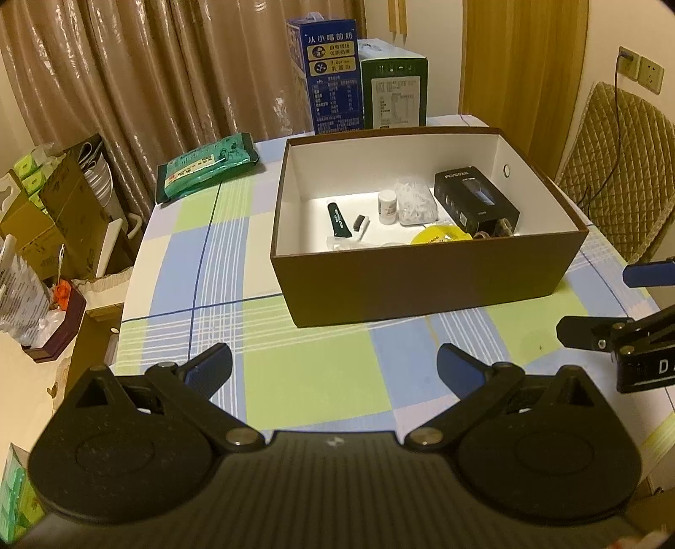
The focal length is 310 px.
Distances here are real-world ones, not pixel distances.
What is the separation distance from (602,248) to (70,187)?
1585 millimetres

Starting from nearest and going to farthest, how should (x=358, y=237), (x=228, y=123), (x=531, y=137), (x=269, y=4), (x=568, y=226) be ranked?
(x=568, y=226) < (x=358, y=237) < (x=531, y=137) < (x=269, y=4) < (x=228, y=123)

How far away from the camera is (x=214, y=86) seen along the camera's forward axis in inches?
47.90

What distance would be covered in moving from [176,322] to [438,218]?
0.405 metres

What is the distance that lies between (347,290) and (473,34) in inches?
28.26

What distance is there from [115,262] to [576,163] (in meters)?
1.782

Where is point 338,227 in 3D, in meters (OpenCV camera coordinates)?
(0.004, -0.062, 0.453)

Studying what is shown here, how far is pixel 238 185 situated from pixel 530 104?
2.808ft

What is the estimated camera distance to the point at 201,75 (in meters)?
1.138

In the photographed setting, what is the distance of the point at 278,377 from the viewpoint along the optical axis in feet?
1.060

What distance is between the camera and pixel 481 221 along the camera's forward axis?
0.385 m

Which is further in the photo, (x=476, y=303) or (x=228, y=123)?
(x=228, y=123)

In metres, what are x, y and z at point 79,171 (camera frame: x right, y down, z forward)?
(-1.084, -0.421, 0.955)

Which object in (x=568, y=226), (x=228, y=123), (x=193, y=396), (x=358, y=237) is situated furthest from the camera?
(x=228, y=123)

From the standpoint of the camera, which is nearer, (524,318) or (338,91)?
(524,318)

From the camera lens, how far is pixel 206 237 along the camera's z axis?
485 millimetres

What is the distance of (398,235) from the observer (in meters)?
0.442

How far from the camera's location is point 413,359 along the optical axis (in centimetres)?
32.3

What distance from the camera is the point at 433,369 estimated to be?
12.26 inches

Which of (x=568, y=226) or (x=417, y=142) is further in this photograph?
(x=417, y=142)

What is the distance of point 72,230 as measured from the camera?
33.23 inches

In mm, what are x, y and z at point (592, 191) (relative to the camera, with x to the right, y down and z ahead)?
(809, -249, 720)

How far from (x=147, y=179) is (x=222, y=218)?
129.1 cm
